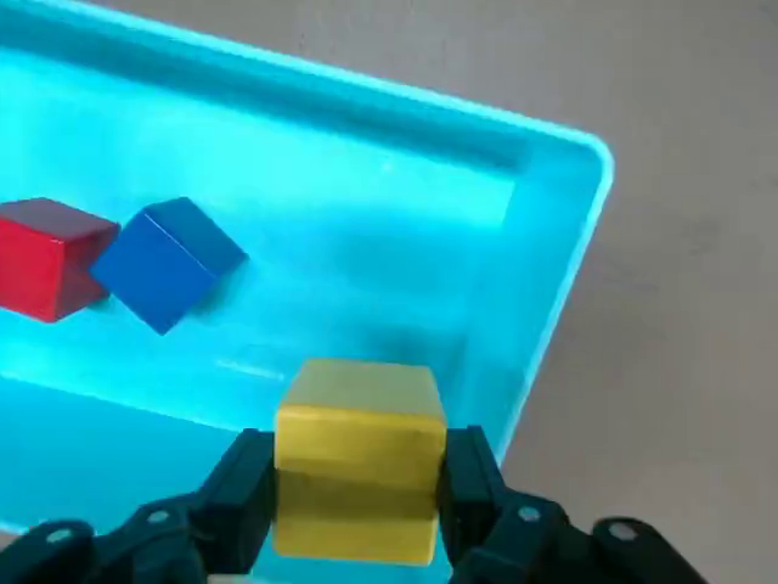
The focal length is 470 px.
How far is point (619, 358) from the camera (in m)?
0.299
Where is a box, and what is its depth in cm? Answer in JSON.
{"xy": [562, 288], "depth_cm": 18.1}
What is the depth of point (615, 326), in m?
0.293
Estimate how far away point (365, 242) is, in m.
0.278
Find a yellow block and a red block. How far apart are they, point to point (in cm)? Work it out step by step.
Yellow block: pixel (361, 470), depth ≈ 12.6 cm
Red block: pixel (48, 259), depth ≈ 23.6 cm
Offset in the image plane ≈ 17.8 cm
Depth offset = 23.6 - 12.6 = 11.0 cm
Straight-line distance = √(offset in the image plane² + depth offset²) = √(17.8² + 11.0²) = 20.9 cm
